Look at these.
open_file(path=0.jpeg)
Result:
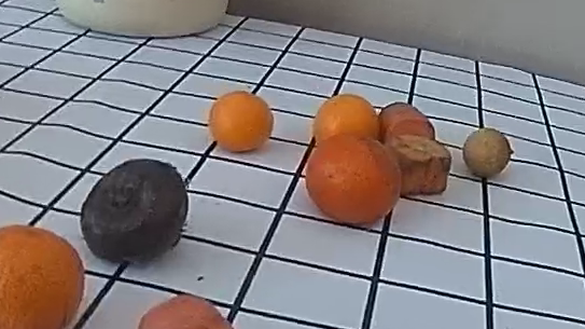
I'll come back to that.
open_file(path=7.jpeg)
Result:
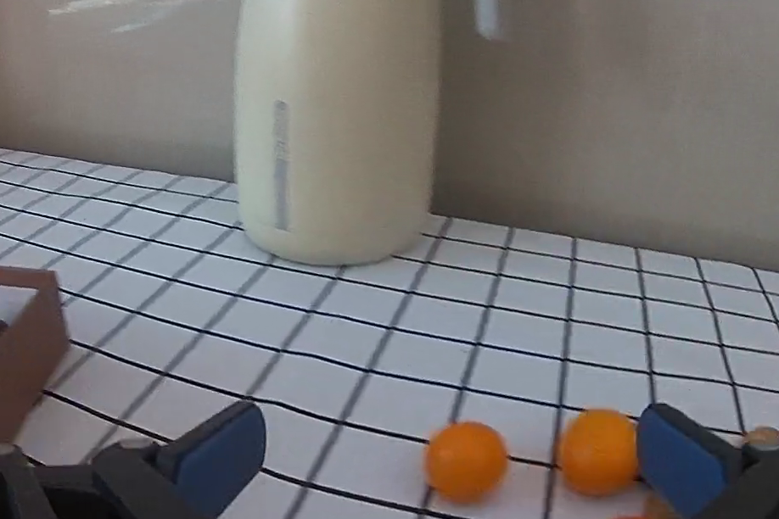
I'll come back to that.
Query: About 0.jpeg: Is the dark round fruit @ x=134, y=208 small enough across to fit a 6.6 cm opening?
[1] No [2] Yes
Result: [2]
